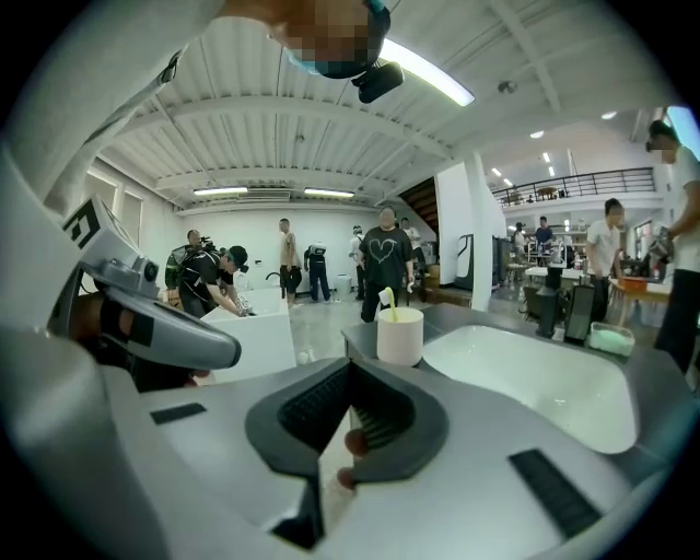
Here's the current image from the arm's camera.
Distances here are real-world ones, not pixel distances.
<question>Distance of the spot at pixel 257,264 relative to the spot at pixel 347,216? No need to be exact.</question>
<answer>2.5 m.</answer>
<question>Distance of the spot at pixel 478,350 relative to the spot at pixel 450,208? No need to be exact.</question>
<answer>2.7 m.</answer>
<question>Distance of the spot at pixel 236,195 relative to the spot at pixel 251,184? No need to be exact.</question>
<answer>0.4 m.</answer>
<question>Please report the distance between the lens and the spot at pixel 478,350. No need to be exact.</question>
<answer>0.3 m.</answer>
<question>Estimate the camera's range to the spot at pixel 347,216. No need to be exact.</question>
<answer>4.1 m.</answer>
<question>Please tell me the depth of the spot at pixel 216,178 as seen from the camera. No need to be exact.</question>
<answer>2.0 m.</answer>
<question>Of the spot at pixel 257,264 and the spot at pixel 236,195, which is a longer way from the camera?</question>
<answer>The spot at pixel 257,264.</answer>
